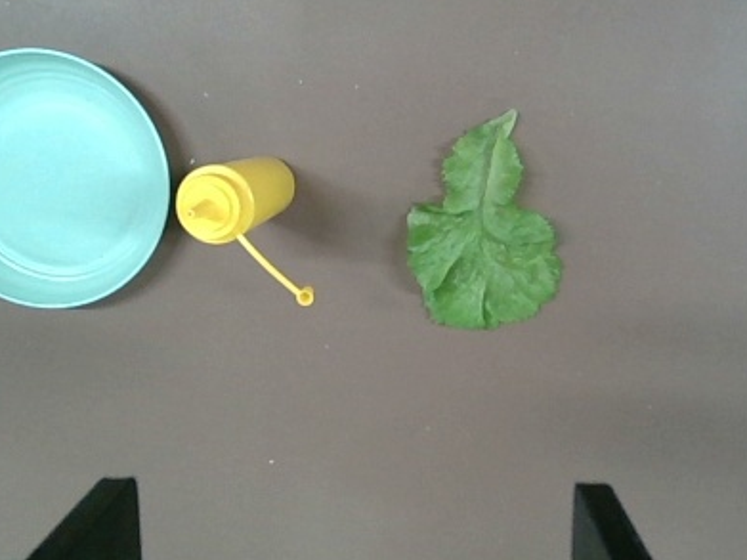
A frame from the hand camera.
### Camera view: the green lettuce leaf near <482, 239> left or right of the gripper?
right

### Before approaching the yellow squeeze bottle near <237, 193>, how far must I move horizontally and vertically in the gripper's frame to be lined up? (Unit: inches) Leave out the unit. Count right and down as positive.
(-3.5, -1.9)

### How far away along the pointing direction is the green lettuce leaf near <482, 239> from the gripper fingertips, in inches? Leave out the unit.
16.1

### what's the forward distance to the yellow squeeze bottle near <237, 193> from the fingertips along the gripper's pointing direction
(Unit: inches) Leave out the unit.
11.0

